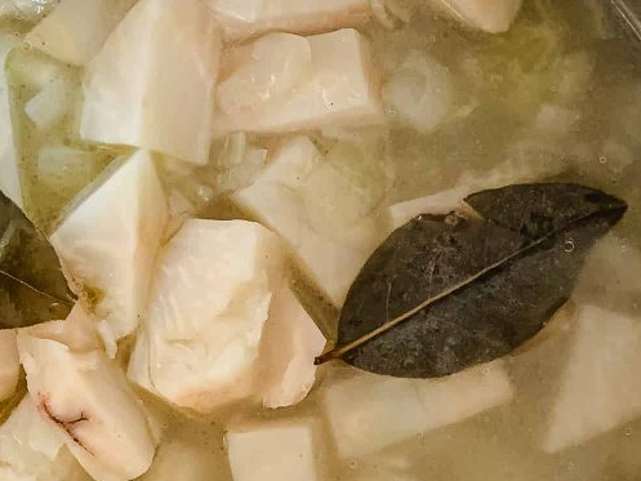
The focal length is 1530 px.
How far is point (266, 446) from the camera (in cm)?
33.6
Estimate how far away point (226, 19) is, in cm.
33.8
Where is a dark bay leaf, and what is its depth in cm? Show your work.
Pixel: (470, 280)
Opposite edges: (319, 360), (615, 199)
Apparent size = √((615 − 319)² + (360 − 199)²) = 337 px
Physical size ≈ 7.3 cm
Distance from the camera = focal length × physical size ÷ apparent size = 1530 × 7.3 ÷ 337 = 33.1 cm
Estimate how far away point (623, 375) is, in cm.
35.1
